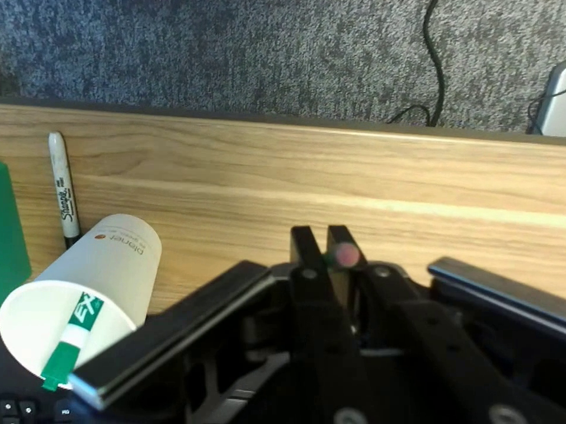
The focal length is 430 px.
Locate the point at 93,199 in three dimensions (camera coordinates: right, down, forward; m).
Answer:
(-0.152, -0.010, 0.335)

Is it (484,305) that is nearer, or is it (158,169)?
(484,305)

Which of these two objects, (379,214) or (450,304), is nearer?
(450,304)

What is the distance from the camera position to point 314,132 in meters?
0.304

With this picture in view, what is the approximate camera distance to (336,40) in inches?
39.93

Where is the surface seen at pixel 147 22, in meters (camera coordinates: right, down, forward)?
(-0.321, -0.448, 1.000)

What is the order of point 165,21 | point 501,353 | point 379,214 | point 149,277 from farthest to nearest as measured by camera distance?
point 165,21 → point 379,214 → point 149,277 → point 501,353

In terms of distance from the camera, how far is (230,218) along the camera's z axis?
34.0 centimetres

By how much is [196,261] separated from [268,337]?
0.245m

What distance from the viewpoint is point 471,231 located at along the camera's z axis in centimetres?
33.9

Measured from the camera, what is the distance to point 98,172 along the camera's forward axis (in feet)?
1.061

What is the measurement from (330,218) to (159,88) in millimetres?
870

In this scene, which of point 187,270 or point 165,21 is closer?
point 187,270

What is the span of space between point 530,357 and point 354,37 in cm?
100.9

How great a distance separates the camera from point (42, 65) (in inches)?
41.11

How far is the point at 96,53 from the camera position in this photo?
1.032m

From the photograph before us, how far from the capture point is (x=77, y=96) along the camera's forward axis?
1079mm

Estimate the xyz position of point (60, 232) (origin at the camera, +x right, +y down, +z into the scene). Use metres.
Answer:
(-0.188, 0.018, 0.352)

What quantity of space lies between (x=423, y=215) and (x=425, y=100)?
0.820 meters

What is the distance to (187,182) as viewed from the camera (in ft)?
1.068

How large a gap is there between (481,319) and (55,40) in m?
1.176

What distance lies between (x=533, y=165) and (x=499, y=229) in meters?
0.053

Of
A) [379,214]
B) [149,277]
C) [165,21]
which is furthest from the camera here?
[165,21]
